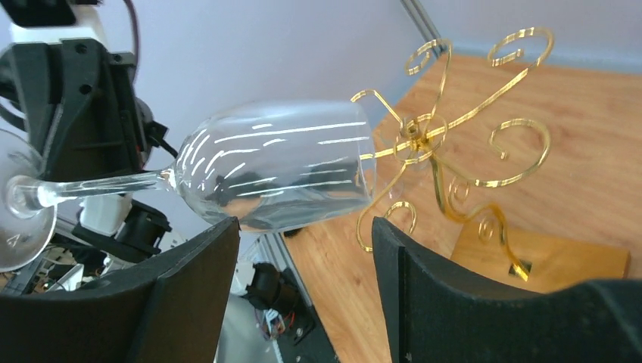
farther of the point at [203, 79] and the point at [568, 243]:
The point at [203, 79]
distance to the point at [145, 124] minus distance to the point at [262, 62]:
-50.8cm
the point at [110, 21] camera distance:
68.0cm
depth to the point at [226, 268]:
12.5cm
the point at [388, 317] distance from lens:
11.2cm
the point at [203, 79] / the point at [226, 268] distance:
75.9cm
